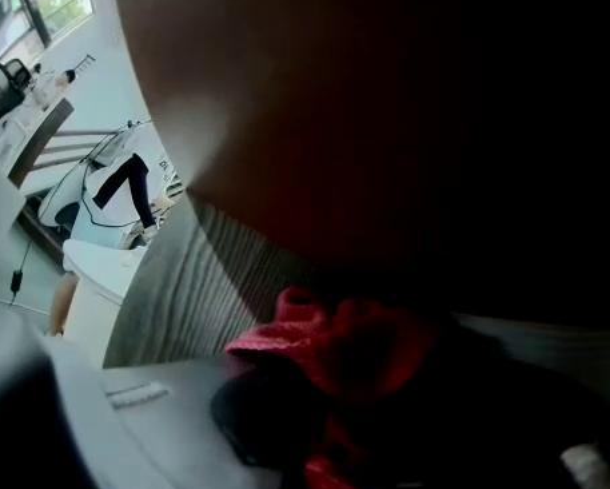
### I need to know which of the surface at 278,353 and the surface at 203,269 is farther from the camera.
The surface at 203,269.

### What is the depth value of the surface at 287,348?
Roughly 7.5 centimetres.

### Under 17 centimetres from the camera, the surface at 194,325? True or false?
True.

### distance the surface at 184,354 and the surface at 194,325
Roughly 1.6 centimetres.

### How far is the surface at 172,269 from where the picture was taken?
Roughly 9.1 centimetres.

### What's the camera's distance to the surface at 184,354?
Roughly 9.0 centimetres.

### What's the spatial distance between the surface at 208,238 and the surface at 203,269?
Roughly 1.5 centimetres.

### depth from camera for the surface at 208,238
Roughly 9.8 centimetres.

